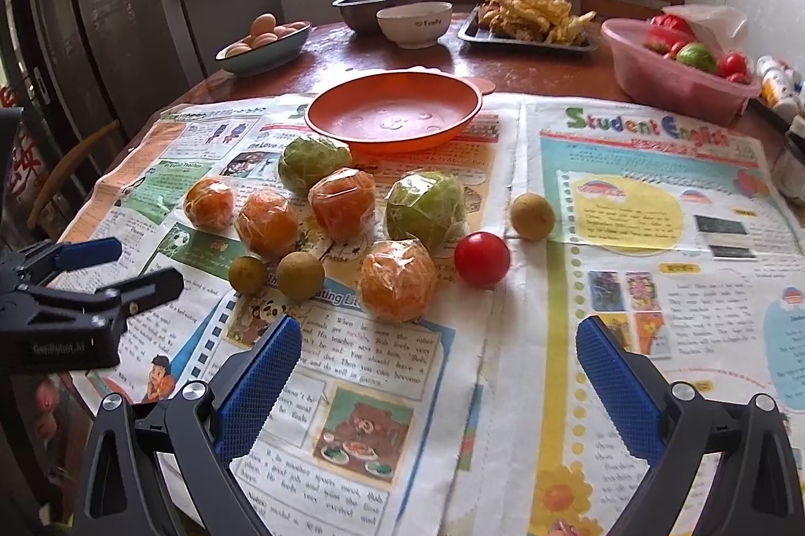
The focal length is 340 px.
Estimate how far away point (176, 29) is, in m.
0.586
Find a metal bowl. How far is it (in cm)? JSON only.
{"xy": [381, 3], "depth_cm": 47.3}
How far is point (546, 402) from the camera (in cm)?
13.1
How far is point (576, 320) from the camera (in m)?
0.157
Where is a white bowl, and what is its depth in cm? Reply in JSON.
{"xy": [415, 22], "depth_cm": 40.6}
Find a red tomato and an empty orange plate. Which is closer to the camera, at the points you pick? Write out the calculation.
Red tomato: pixel (481, 259), depth: about 16.1 cm
Empty orange plate: pixel (392, 112), depth: about 30.6 cm
Compare the depths: 16.1 < 30.6
Closer to the camera: red tomato
